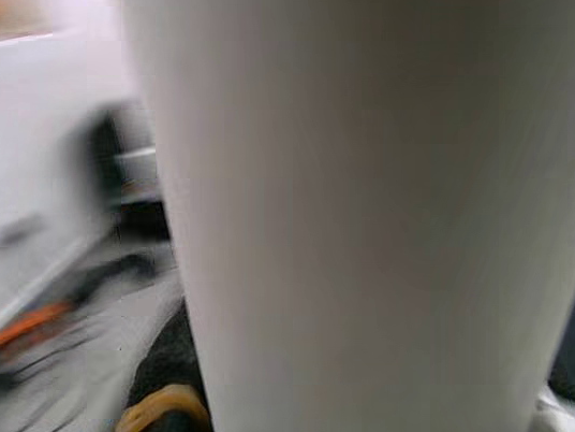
28 mm — is point (284, 340) closer than that to the camera? no
Where along the depth axis is point (250, 336), counting from the camera? Point (250, 336) sits about 62 mm away.
What's the distance from my viewpoint to point (381, 311)? Approximately 55 mm.
What is the distance between the camera and point (355, 164)? That's 48 mm.
Please report the distance between the lens and point (506, 49). It's about 45 mm away.
Give me the depth of point (477, 314). Roughly 55 mm.
Please report the distance between the lens and point (393, 261). Depth: 52 mm.
